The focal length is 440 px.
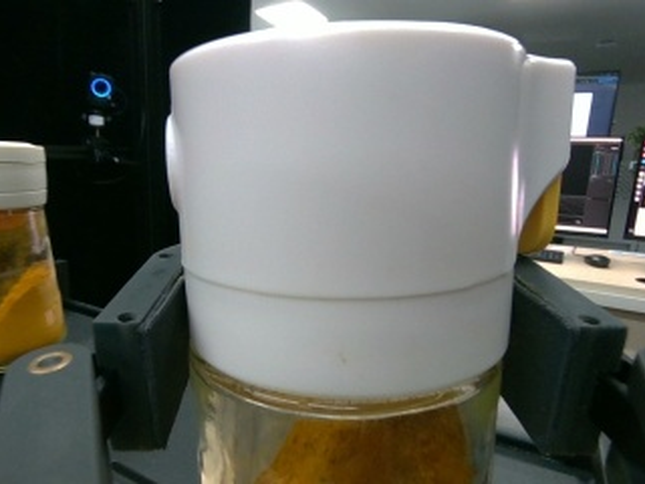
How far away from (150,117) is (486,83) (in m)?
1.26

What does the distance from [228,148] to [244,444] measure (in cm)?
4.9

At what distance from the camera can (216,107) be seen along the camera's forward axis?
0.199 ft

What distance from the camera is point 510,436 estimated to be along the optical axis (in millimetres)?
197

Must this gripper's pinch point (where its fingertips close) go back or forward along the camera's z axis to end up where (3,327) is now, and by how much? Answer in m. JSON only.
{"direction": "forward", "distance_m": 0.102}

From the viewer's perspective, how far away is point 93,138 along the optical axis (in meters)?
1.12

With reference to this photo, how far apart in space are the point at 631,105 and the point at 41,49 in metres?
5.90

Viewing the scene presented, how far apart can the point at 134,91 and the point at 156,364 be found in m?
1.27

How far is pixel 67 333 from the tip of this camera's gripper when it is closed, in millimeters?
236

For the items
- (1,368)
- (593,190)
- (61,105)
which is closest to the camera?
(1,368)

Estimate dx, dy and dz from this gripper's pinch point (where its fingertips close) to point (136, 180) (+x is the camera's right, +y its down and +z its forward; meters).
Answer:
(-0.547, -0.188, 1.131)

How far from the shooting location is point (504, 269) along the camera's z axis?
0.239 feet

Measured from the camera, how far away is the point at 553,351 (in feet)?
0.25

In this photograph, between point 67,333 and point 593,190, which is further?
point 593,190

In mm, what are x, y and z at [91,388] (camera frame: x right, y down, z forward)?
(-35, 22, 63)

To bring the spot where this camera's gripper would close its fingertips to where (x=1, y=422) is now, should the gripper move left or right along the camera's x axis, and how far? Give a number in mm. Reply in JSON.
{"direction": "left", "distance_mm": 44}

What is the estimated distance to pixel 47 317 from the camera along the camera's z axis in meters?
0.23

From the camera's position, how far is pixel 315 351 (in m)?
0.06

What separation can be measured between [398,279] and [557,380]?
3.6cm

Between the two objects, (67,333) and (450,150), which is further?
(67,333)

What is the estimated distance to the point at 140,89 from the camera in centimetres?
115.2

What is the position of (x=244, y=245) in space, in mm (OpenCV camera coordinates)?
(-11, 0, 64)

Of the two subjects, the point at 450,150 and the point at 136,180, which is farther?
the point at 136,180

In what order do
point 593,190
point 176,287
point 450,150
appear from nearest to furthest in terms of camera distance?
point 450,150 → point 176,287 → point 593,190

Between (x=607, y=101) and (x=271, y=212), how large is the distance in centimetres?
480.8

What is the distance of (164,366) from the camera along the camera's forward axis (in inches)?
2.96

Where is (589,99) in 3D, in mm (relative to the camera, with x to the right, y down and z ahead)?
(2366, -1265, 4043)
